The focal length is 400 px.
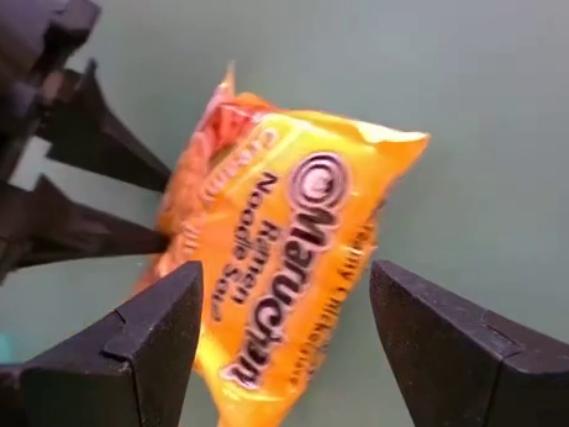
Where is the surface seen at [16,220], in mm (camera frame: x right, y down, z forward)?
(-106, 3, 151)

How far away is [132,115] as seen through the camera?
26.8 cm

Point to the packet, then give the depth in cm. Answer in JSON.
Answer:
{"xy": [285, 228], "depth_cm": 15.3}

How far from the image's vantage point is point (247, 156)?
168 millimetres

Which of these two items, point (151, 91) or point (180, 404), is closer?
point (180, 404)

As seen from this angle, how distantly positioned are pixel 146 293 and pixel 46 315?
0.806ft

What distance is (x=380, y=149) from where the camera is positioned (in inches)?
5.62

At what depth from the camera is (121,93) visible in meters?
0.278

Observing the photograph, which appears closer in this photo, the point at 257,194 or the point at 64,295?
the point at 257,194

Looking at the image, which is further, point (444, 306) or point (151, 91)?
point (151, 91)

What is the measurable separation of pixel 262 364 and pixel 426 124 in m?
0.123

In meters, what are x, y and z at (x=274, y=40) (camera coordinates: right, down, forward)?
(-0.006, -0.097, 0.225)

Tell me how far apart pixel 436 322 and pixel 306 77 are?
16.5 centimetres

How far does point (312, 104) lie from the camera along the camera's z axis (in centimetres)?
20.6

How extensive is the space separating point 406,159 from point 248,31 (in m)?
0.142

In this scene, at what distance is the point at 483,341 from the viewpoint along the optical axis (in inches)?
2.57

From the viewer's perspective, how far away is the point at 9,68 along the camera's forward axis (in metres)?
0.130

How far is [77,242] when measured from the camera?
174 millimetres
